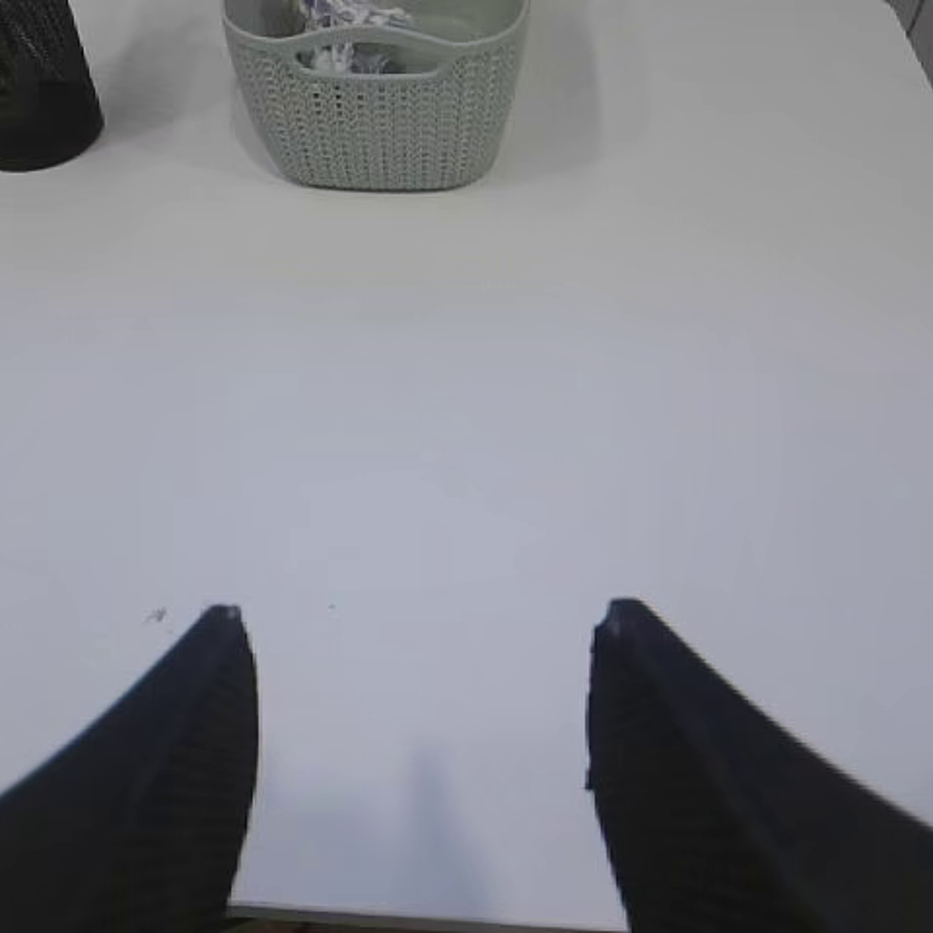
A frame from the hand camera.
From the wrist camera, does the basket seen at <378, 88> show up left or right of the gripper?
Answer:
Left.
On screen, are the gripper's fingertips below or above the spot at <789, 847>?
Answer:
Above.
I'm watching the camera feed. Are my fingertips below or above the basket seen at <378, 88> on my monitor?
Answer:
Below.
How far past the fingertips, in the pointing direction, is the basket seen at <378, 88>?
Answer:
15.0 in.
